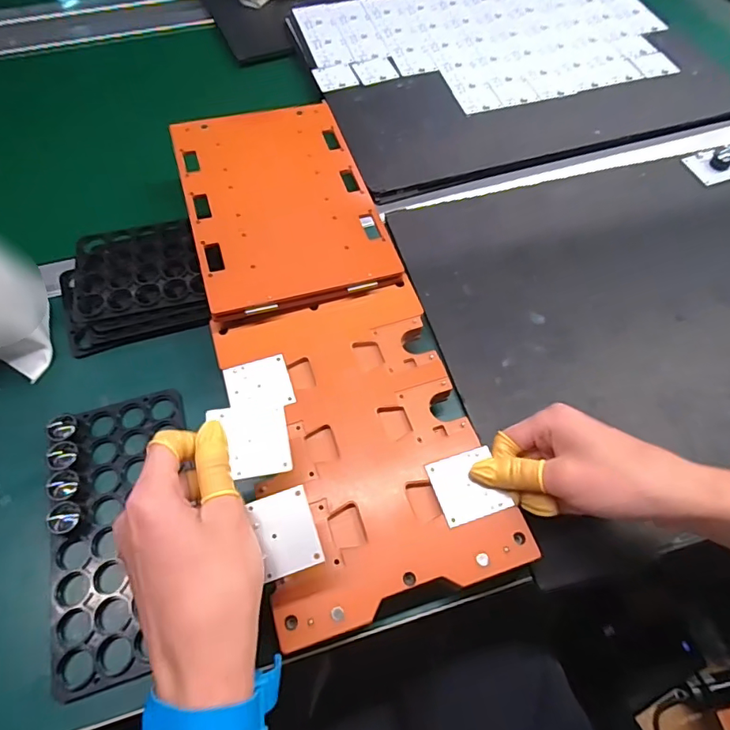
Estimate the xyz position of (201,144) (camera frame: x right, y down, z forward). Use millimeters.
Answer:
(-154, -209, 465)

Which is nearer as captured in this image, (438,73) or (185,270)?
(185,270)

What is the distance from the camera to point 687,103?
57.6 cm

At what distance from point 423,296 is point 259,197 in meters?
0.172

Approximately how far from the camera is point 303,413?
363 mm

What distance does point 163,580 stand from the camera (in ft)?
0.773

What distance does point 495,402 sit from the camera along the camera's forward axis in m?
0.401

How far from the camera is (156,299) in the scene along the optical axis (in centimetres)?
43.0

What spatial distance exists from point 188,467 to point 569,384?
302 millimetres

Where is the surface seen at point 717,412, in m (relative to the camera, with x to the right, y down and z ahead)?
(0.281, 0.038, 0.392)

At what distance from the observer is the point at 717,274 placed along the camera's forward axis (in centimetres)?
46.1

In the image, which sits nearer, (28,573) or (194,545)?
(194,545)

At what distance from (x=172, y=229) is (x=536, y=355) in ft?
1.167

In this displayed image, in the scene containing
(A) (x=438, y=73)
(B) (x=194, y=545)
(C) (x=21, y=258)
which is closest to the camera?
(B) (x=194, y=545)

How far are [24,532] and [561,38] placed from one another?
31.00 inches

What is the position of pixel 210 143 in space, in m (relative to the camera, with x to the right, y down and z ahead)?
(-0.146, -0.210, 0.467)

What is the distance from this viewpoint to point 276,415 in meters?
0.316

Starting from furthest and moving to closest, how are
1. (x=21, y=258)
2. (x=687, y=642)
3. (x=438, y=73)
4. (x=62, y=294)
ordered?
(x=687, y=642) > (x=438, y=73) > (x=62, y=294) > (x=21, y=258)

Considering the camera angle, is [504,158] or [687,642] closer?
[504,158]

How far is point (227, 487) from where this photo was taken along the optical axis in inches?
10.87

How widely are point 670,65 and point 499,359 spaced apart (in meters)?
0.474

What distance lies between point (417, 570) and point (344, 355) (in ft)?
0.540

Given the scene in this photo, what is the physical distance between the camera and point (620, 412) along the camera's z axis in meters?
0.397
